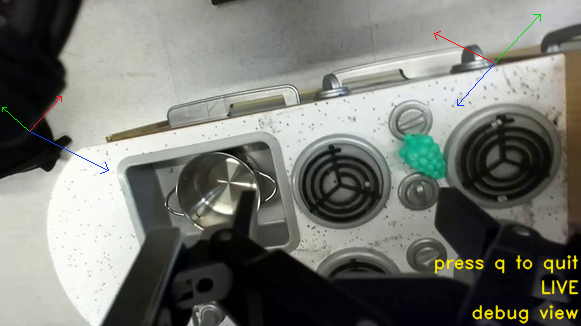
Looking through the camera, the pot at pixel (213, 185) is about 20.0 inches away.
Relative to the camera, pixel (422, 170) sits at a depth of 16.3 inches.
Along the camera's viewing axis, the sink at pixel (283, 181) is 18.3 inches out.
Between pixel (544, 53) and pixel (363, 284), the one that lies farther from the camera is pixel (544, 53).
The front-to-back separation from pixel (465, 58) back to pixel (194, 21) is 20.0 inches.
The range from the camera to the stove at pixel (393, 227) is 18.2 inches.
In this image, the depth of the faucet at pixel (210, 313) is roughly 16.5 inches.
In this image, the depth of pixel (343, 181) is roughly 17.9 inches.
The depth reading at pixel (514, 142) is 15.7 inches.
